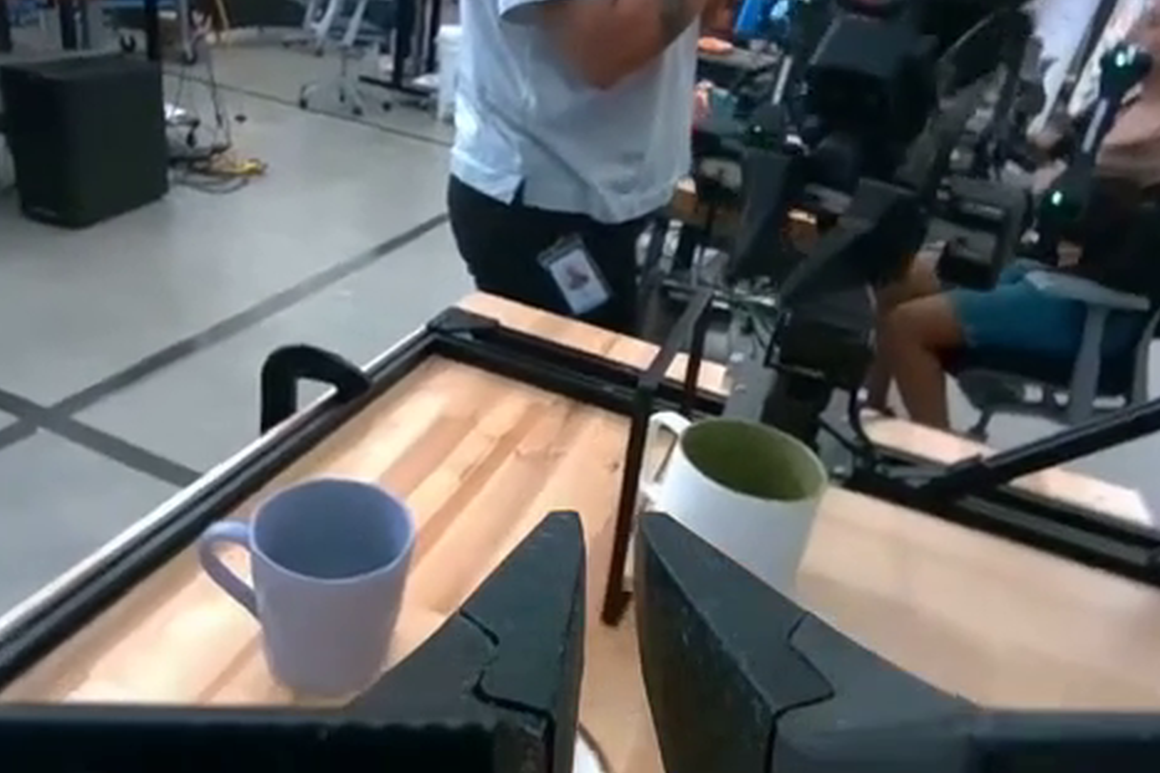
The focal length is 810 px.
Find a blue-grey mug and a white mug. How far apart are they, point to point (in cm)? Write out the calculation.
Blue-grey mug: pixel (326, 535), depth ~ 47.5 cm
White mug: pixel (768, 503), depth ~ 46.3 cm
Offset across the image ~ 25.9 cm
Depth offset = 47.5 - 46.3 = 1.2 cm
Distance = sqrt(offset across the image**2 + depth offset**2) = sqrt(25.9**2 + 1.2**2) = 25.9 cm
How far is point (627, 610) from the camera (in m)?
0.562
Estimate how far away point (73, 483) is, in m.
1.885
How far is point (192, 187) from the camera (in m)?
3.904
